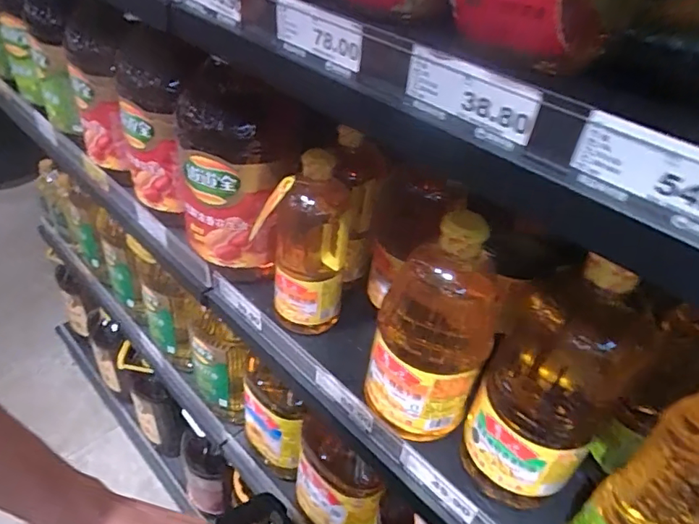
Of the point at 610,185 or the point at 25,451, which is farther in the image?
the point at 25,451

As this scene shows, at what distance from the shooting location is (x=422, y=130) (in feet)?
1.147

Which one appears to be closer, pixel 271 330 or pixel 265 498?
pixel 271 330

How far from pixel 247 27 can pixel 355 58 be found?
13.3 centimetres

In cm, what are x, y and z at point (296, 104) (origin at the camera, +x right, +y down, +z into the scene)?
(-6.1, -17.9, 57.8)

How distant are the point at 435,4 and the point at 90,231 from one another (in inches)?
36.01

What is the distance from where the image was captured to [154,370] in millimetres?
1104

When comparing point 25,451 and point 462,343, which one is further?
point 462,343

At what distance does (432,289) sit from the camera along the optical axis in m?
0.493

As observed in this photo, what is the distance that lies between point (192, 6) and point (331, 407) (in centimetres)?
44.1

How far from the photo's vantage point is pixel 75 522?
11.86 inches

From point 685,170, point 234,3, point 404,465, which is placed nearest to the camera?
point 685,170

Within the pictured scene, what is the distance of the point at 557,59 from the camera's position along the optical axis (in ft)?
1.309

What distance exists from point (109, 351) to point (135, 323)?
212 millimetres

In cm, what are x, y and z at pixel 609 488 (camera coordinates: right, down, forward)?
(21.4, 18.6, 41.8)

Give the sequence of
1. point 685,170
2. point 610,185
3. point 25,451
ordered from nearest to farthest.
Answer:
point 685,170
point 610,185
point 25,451

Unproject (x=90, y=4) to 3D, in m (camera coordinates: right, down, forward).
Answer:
(-0.364, -0.362, 0.714)

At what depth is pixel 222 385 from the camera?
90.5 cm

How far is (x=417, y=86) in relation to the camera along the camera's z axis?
1.106ft

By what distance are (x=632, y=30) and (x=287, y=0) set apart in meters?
0.267

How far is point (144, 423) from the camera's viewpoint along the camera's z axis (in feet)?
4.066

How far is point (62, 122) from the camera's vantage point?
0.897 metres

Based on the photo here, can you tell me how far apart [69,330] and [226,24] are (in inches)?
52.19
